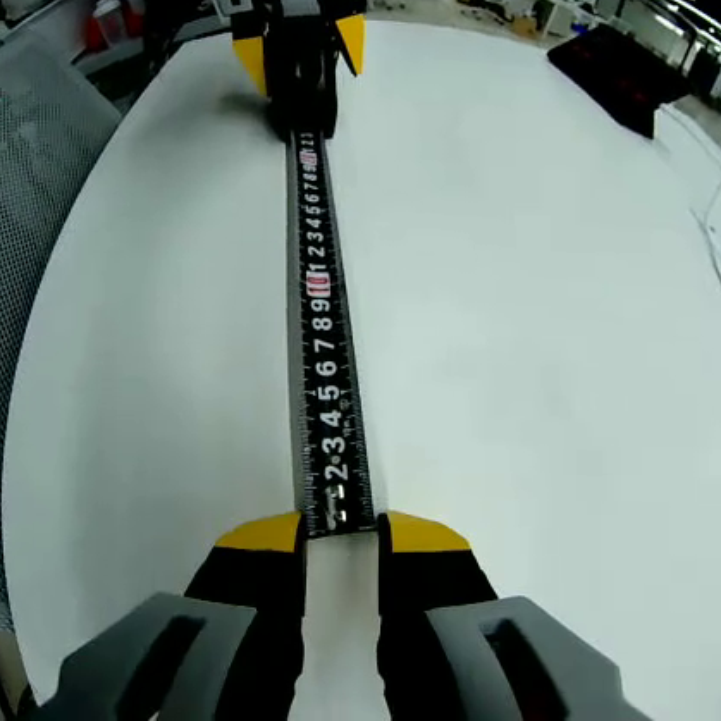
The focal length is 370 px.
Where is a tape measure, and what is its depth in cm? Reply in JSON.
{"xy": [336, 501], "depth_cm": 11.7}
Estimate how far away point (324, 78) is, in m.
0.202
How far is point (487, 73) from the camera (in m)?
0.307
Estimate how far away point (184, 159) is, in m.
0.220
